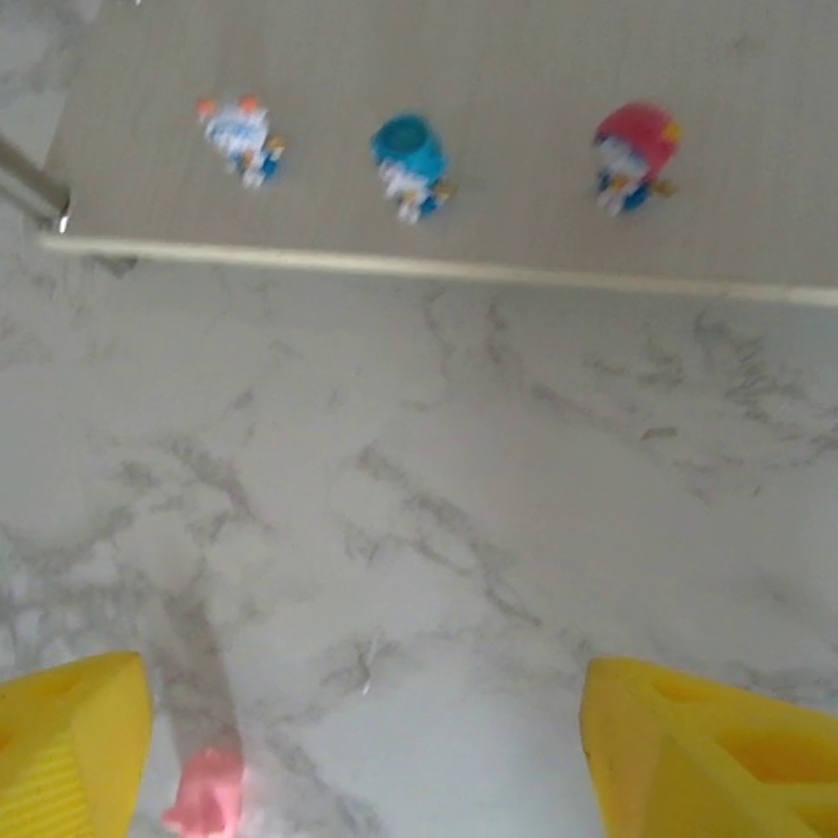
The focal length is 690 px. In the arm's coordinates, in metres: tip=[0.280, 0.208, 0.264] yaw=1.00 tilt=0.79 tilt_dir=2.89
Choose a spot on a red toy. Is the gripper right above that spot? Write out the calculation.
Red toy: at (632, 152)
Where the gripper would land: (530, 660)
Gap right in the picture ≈ 0.059 m
Gap up in the picture ≈ 0.183 m
Picture right, in the arm's axes = (cos(yaw), sin(yaw)) = (cos(1.00), sin(1.00)) = (0.540, 0.841)
Picture up, in the arm's axes = (-sin(yaw), cos(yaw)) = (-0.841, 0.540)
Move = gap right × picture right + gap up × picture up = 0.059 × (0.540, 0.841) + 0.183 × (-0.841, 0.540) = (-0.122, 0.148) m
New position = tip + move = (0.280, 0.208) + (-0.122, 0.148) = (0.158, 0.356) m
Length of the move = √((-0.122)² + 0.148²) = 0.192 m
Lined up (within 0.02 m)? 0.192 ≥ 0.02, so no
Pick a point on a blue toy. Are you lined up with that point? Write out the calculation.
Blue toy: at (409, 166)
Where the gripper would land: (530, 660)
Gap right in the picture ≈ -0.026 m
Gap up in the picture ≈ 0.196 m
Picture right, in the arm's axes = (cos(yaw), sin(yaw)) = (cos(1.00), sin(1.00)) = (0.540, 0.841)
Picture up, in the arm's axes = (-sin(yaw), cos(yaw)) = (-0.841, 0.540)
Move = gap right × picture right + gap up × picture up = -0.026 × (0.540, 0.841) + 0.196 × (-0.841, 0.540) = (-0.179, 0.084) m
New position = tip + move = (0.280, 0.208) + (-0.179, 0.084) = (0.101, 0.292) m
Length of the move = √((-0.179)² + 0.084²) = 0.198 m
Lined up (within 0.02 m)? 0.198 ≥ 0.02, so no
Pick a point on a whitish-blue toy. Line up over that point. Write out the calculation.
Whitish-blue toy: at (241, 133)
Where the gripper would land: (530, 660)
Gap right in the picture ≈ -0.108 m
Gap up in the picture ≈ 0.237 m
Picture right, in the arm's axes = (cos(yaw), sin(yaw)) = (cos(1.00), sin(1.00)) = (0.540, 0.841)
Picture up, in the arm's axes = (-sin(yaw), cos(yaw)) = (-0.841, 0.540)
Move = gap right × picture right + gap up × picture up = -0.108 × (0.540, 0.841) + 0.237 × (-0.841, 0.540) = (-0.258, 0.037) m
New position = tip + move = (0.280, 0.208) + (-0.258, 0.037) = (0.022, 0.245) m
Length of the move = √((-0.258)² + 0.037²) = 0.261 m
Lined up before the move (within 0.02 m)? 0.261 ≥ 0.02, so no
